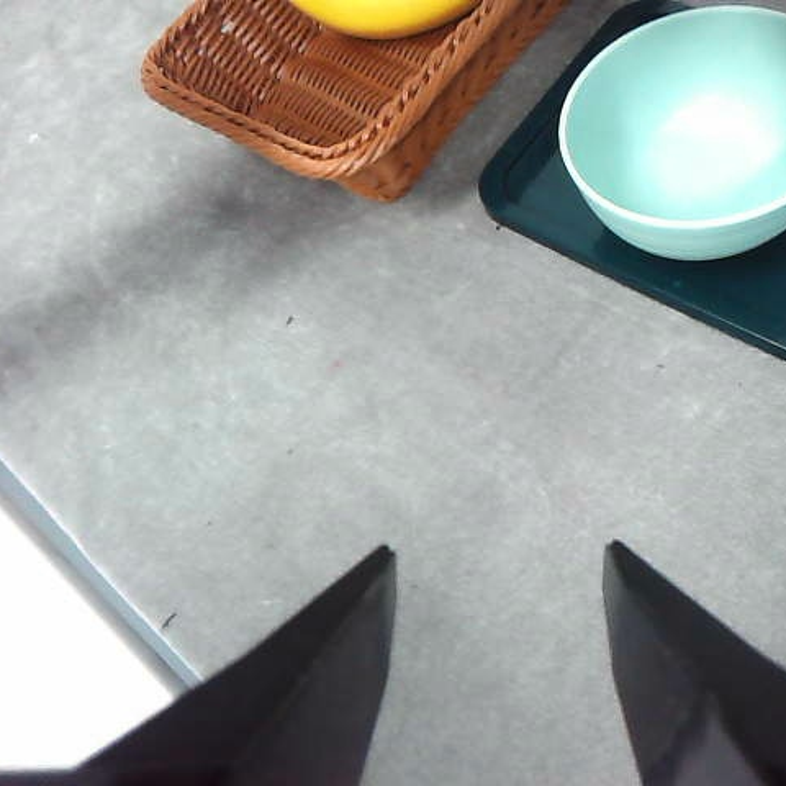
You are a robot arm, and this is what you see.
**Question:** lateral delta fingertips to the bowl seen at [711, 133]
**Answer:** In the left-right direction, the bowl seen at [711, 133] is displaced from the claw by 10.4 cm right.

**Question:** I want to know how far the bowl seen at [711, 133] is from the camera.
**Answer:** The bowl seen at [711, 133] sits 35.8 cm from the camera.

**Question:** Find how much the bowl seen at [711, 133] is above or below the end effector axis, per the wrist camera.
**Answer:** Viewed through the wrist-mounted camera, the bowl seen at [711, 133] is displaced vertically from the gripper's boresight by 5.9 cm up.

